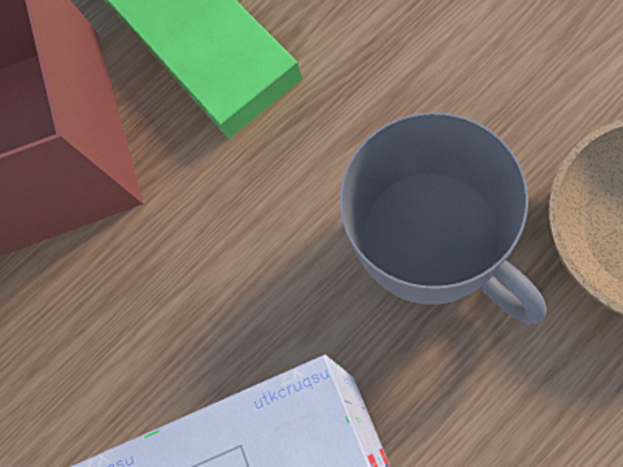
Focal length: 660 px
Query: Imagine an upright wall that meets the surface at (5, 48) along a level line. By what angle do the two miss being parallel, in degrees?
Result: 0
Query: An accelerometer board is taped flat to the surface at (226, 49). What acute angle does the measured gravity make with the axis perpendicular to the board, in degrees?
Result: 0
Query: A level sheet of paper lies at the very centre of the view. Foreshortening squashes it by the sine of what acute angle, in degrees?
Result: 71
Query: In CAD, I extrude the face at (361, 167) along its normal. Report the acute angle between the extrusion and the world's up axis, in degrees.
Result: 88
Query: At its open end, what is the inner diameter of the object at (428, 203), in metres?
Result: 0.088
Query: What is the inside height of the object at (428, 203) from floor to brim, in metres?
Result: 0.068
